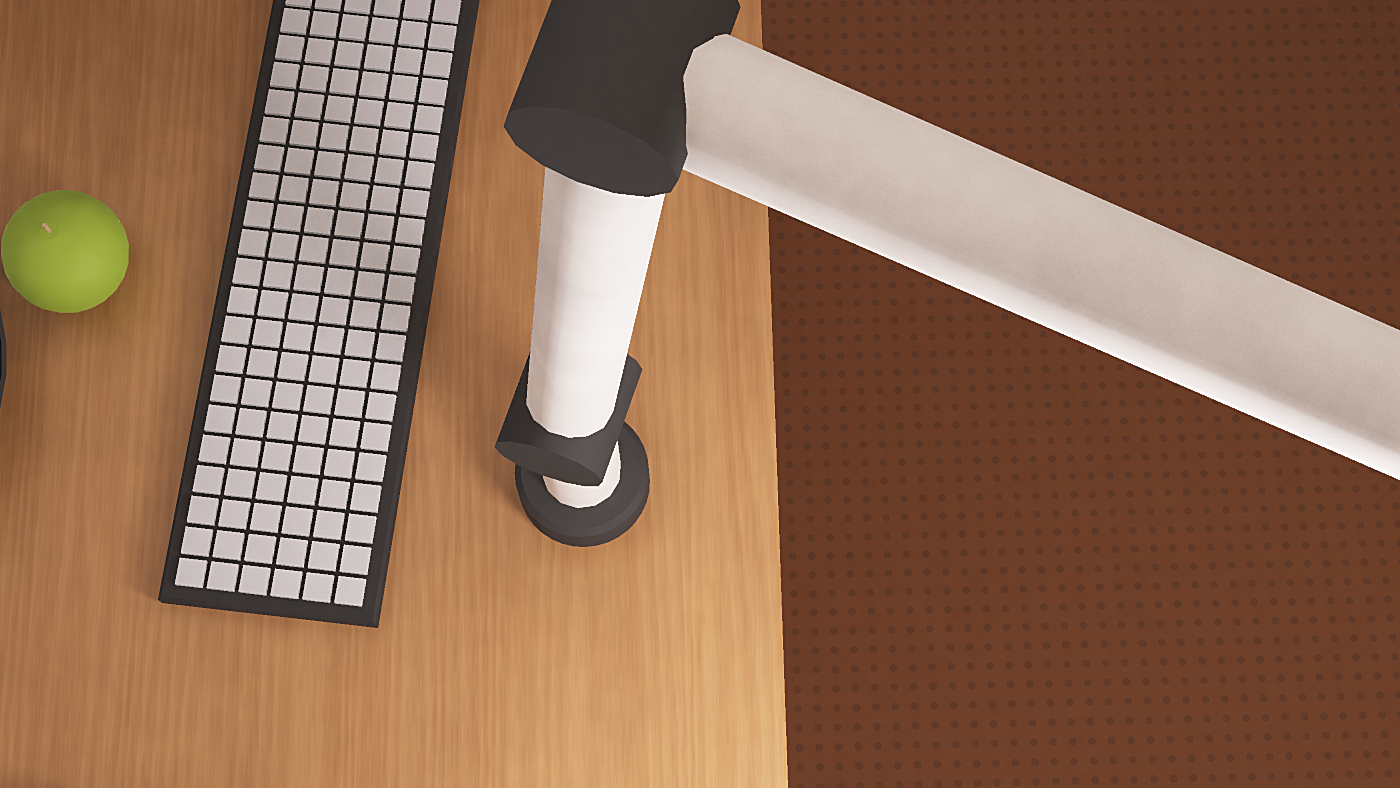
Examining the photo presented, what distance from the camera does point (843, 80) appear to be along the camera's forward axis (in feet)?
7.205

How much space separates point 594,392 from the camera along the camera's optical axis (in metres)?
1.034

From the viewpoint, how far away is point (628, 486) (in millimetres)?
1268

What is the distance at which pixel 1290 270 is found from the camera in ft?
7.010

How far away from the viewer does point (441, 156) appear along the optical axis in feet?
4.433

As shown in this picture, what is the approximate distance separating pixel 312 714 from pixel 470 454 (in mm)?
181

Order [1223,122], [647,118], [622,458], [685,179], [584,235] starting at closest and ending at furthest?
1. [647,118]
2. [584,235]
3. [622,458]
4. [685,179]
5. [1223,122]

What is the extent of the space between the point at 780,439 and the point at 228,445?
2.854 feet

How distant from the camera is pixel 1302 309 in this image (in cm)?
71.9

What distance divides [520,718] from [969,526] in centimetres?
87.9

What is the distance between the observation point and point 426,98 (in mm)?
1359

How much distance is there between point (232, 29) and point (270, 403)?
26.0 centimetres

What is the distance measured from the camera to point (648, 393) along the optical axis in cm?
132.1

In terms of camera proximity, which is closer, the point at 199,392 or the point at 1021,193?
the point at 1021,193

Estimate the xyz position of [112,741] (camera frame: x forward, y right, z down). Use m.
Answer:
(1.259, -0.343, 0.203)

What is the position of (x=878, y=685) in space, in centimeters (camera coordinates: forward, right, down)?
(201.7, 16.7, 27.3)

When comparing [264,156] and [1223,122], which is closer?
[264,156]

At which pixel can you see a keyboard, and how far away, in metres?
(322, 312), 1.318 metres
